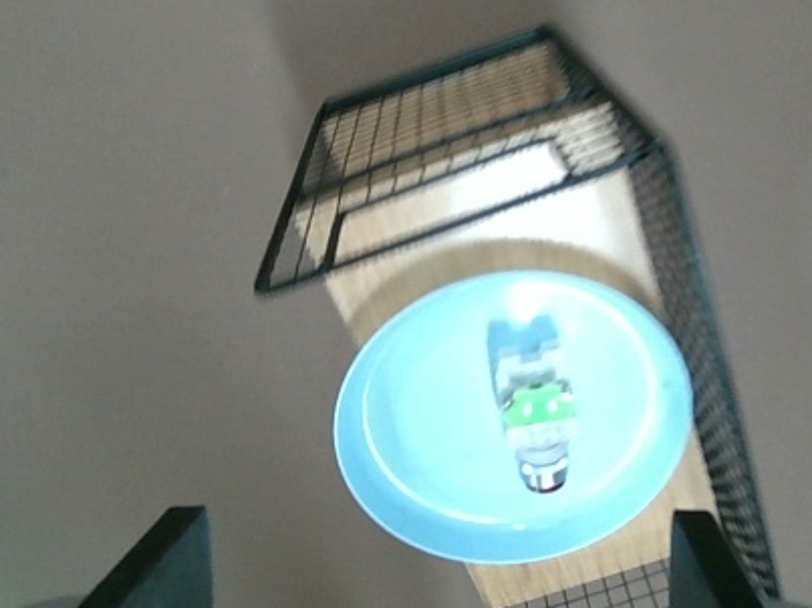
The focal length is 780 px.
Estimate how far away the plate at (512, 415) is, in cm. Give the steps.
Physical size ≈ 18.2 cm
Opposite edges: (337, 416), (690, 416)
Size in pixels = 690 - 337 = 353 px
Depth = focal length * physical size / size in pixels = 780 * 18.2 / 353 = 40.2 cm
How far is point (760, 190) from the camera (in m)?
0.550
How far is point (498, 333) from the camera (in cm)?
39.4
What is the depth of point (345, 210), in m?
0.314
